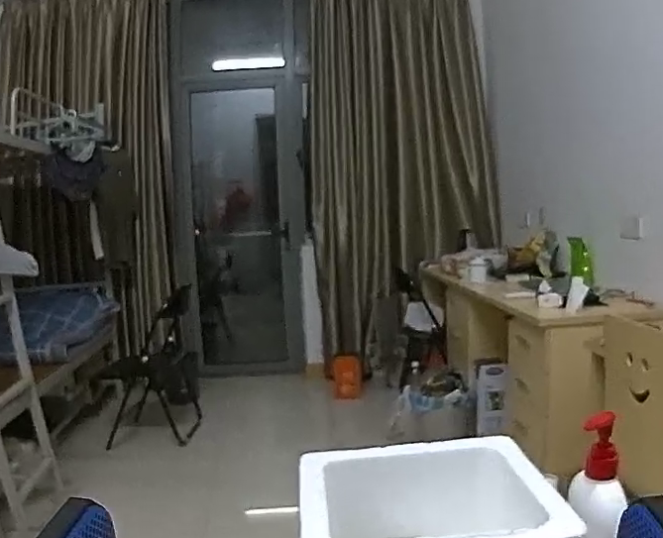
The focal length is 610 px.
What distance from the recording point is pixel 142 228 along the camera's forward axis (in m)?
3.79

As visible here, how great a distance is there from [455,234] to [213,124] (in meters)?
1.77

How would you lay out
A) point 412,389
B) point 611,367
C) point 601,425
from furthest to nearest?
point 412,389 > point 611,367 > point 601,425

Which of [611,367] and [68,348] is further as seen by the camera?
[68,348]

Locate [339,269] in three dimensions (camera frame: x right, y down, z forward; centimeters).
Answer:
(5.0, 0.7, 388.9)

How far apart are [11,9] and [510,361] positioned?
3957 mm

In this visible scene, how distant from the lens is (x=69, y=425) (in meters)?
3.12

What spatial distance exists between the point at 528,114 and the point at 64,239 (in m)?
2.99

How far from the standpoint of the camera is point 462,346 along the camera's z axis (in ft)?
9.63

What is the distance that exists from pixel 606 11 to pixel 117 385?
3366mm

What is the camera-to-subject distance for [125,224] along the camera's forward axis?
360.6 cm

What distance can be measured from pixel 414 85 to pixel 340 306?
153.0 centimetres

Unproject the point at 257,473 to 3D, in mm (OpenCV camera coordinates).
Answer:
(-327, 874, 2519)

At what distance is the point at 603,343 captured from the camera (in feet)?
4.85

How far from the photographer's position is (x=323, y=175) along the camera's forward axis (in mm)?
3881

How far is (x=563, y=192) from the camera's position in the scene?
293.2cm

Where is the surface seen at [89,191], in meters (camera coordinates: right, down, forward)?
(-1.219, -0.405, 2.904)

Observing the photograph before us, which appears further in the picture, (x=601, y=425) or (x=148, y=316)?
(x=148, y=316)

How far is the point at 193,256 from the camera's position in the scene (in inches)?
159.37

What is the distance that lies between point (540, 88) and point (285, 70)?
172.9 cm

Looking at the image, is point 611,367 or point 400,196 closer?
point 611,367

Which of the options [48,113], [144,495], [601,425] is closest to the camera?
[601,425]

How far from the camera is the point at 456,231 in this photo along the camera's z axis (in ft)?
13.02
